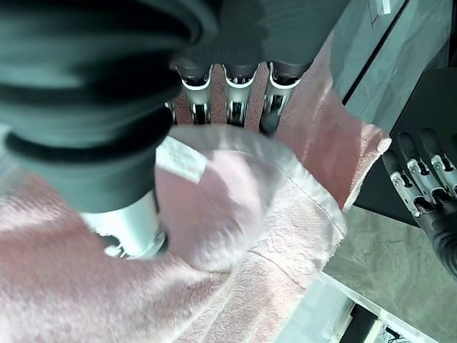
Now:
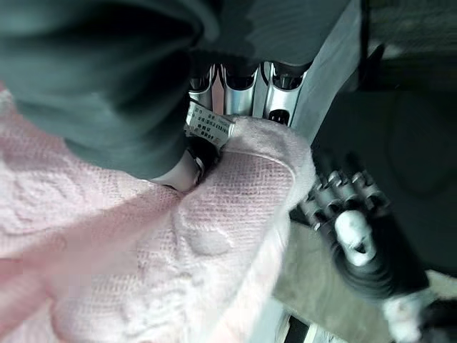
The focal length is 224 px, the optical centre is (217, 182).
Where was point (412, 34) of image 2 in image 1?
out of view
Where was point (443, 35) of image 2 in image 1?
out of view
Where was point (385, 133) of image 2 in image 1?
out of view
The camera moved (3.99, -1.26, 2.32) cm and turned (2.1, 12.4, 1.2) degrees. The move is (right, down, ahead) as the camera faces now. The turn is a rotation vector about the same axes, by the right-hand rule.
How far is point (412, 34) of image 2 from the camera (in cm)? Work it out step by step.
Match in image 1: out of view, so can't triangulate
Depth ≈ 62.1 cm
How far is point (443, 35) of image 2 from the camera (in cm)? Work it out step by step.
Match in image 1: out of view, so can't triangulate
Depth ≈ 58.4 cm
